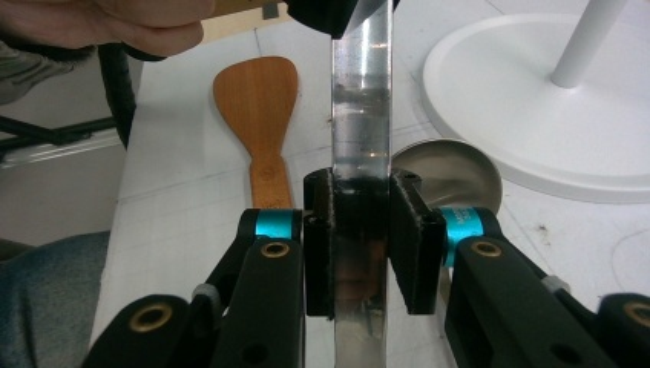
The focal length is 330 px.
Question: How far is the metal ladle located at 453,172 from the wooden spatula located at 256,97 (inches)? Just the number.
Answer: 7.1

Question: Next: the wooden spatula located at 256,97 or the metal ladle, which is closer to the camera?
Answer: metal ladle

